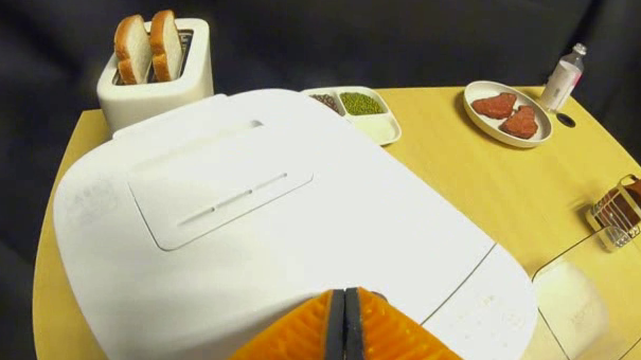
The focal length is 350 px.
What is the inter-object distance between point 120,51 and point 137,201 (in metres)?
0.229

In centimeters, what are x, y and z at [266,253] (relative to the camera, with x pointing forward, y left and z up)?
(17.2, 2.8, -4.4)

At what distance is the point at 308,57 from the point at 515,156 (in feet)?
1.463

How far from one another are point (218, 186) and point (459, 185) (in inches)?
15.31

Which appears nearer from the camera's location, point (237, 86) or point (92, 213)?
point (92, 213)

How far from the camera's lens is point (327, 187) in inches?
8.11

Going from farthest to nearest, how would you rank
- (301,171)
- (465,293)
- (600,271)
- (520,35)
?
(520,35)
(600,271)
(301,171)
(465,293)

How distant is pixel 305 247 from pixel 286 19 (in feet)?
1.620

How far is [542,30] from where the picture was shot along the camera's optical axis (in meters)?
0.697

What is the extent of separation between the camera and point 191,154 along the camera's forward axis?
0.217 metres

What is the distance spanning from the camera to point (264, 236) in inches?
7.04

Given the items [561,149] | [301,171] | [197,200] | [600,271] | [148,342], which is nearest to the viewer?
[148,342]

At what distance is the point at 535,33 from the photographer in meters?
0.701

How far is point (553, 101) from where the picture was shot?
654 mm

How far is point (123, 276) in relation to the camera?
151 millimetres

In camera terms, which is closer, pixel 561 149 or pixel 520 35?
pixel 561 149

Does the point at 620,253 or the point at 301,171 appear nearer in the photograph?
the point at 301,171

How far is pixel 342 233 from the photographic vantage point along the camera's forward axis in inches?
7.24

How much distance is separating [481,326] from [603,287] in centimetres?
42.2

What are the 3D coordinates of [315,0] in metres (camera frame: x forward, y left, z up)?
(0.504, 0.013, 0.346)

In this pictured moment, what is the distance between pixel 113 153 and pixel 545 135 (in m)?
0.721

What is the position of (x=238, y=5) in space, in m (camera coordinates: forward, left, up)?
(0.477, 0.140, 0.320)

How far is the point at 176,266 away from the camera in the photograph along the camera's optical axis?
0.528 feet
